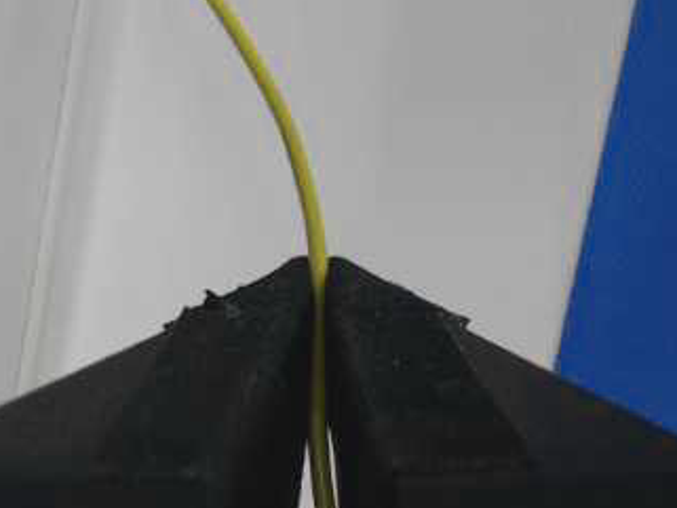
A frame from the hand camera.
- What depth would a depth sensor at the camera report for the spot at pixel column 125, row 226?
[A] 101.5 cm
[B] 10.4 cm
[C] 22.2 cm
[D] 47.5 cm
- C
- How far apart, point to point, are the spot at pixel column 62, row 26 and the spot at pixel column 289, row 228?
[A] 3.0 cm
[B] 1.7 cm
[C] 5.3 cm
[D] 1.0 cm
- C
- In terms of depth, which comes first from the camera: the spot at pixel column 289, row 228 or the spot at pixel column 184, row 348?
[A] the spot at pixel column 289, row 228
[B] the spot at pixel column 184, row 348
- B
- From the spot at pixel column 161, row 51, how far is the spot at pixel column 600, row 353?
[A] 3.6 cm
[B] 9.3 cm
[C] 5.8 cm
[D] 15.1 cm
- B
